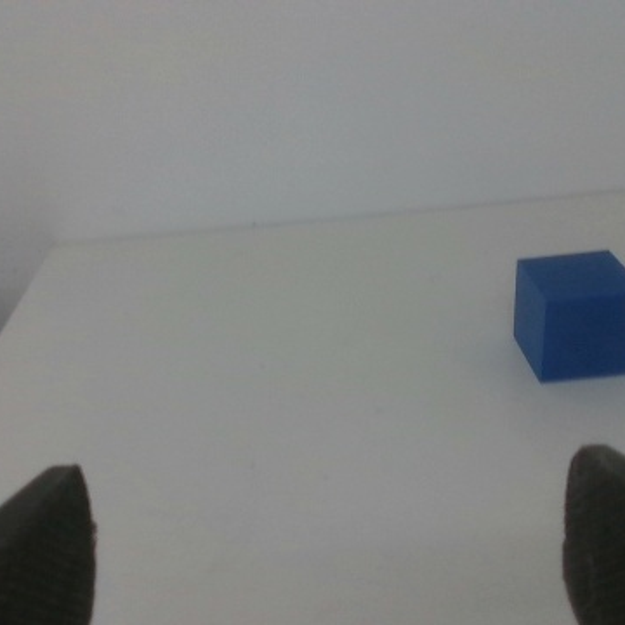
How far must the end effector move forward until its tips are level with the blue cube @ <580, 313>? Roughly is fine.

Approximately 25 centimeters.

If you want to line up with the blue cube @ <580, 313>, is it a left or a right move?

Right, no doubt.

